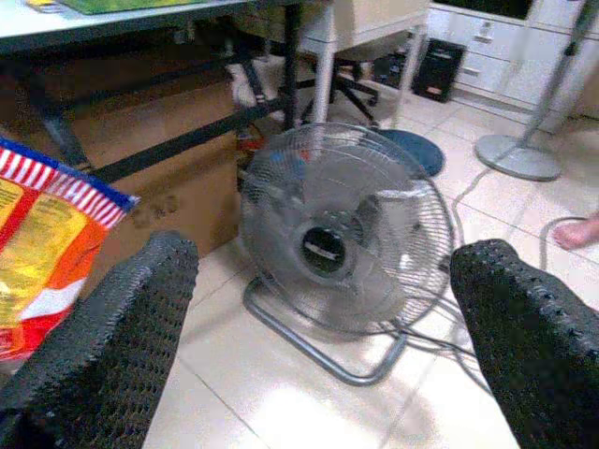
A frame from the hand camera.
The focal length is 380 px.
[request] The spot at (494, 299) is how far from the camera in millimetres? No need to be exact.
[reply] 82
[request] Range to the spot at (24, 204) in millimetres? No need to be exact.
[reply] 230
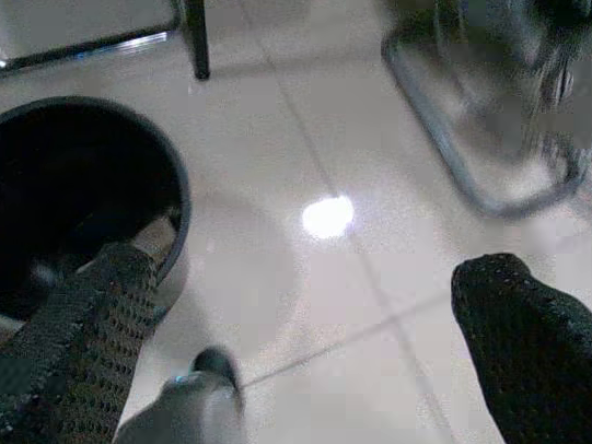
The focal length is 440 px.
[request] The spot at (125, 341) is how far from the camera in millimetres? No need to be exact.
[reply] 83
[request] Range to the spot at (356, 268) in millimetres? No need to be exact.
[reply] 745
